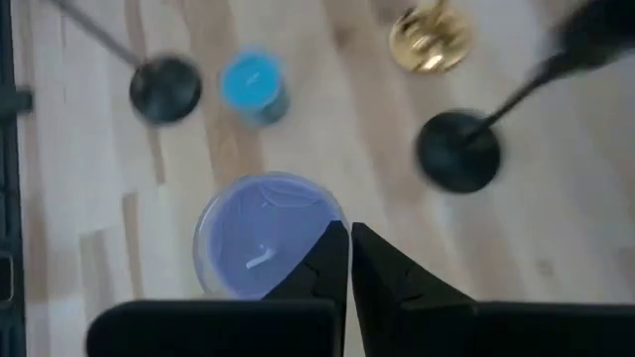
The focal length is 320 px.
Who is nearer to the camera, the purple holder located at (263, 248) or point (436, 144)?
The purple holder located at (263, 248).
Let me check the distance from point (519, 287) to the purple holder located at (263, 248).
20.6 cm.
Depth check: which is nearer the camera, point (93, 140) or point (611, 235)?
Point (611, 235).
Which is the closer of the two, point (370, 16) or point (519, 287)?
Point (519, 287).
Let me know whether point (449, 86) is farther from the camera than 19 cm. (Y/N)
Y.
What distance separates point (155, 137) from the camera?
28.9 cm.
